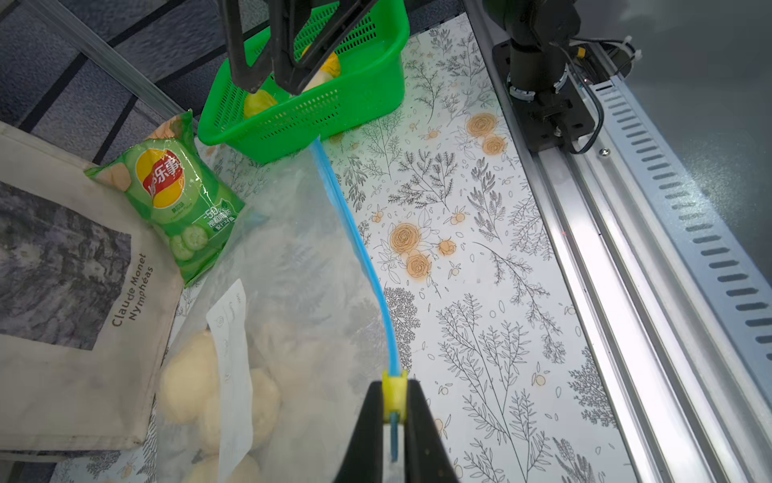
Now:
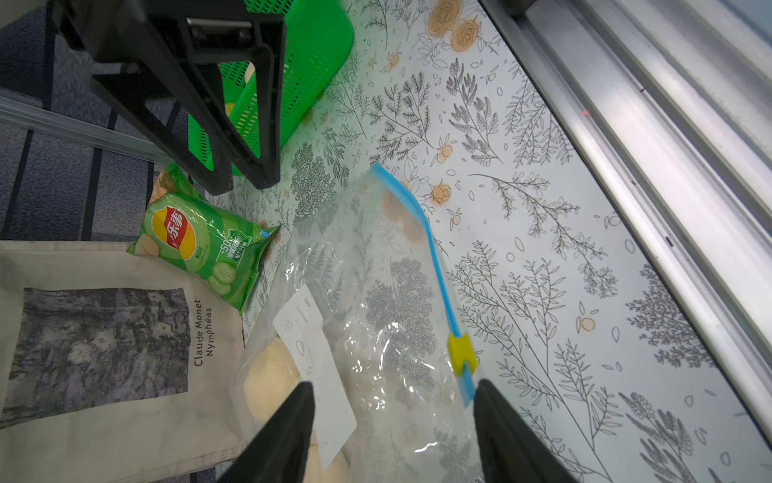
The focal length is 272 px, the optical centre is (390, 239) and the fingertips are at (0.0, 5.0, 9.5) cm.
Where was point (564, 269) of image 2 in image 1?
[531, 335]
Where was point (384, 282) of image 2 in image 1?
[374, 302]
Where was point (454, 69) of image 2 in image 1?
[480, 163]
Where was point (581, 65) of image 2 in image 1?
[567, 202]
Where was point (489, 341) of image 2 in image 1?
[459, 377]
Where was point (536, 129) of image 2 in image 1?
[531, 230]
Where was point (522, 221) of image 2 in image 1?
[507, 290]
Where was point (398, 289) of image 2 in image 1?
[386, 312]
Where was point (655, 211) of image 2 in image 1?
[595, 314]
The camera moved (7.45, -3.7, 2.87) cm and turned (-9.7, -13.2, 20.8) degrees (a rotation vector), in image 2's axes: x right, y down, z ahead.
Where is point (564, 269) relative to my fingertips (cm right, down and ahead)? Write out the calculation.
In image 1: (531, 335)
Lens distortion: small
Corrected for the turn = (531, 335) rotated by (9.7, 13.2, -20.8) degrees = (638, 223)
Disparity in x = 638 - 564 = 74 px
Pixels from centre = 638 - 390 = 248 px
Depth = (focal length * move right - pixels from centre * move ahead) / disparity = (272 * 7.45 - 248 * 2.87) / 74 = (2026.4 - 711.76) / 74 = 1314.64 / 74 = 17.8 cm
Right of the camera ≈ 11.4 cm
Down from the camera ≈ 1.8 cm
From the fingertips = (right, down, depth) - fingertips = (11.4, 1.8, 17.8) - (0.0, 5.0, 9.5) = (11.4, -3.2, 8.3) cm
Between the fingers? no
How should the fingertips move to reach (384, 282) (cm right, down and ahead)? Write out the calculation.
In image 1: (374, 302)
Lens distortion: small
Corrected for the turn = (374, 302) rotated by (9.7, 13.2, -20.8) degrees = (451, 247)
Disparity in x = 451 - 384 = 67 px
Pixels from centre = 451 - 390 = 61 px
Depth = (focal length * move right - pixels from centre * move ahead) / disparity = (272 * 7.45 - 61 * 2.87) / 67 = (2026.4 - 175.07) / 67 = 1851.33 / 67 = 27.6 cm
Right of the camera ≈ -0.6 cm
Down from the camera ≈ 4.1 cm
From the fingertips = (right, down, depth) - fingertips = (-0.6, 4.1, 27.6) - (0.0, 5.0, 9.5) = (-0.6, -0.9, 18.1) cm
Between the fingers? no
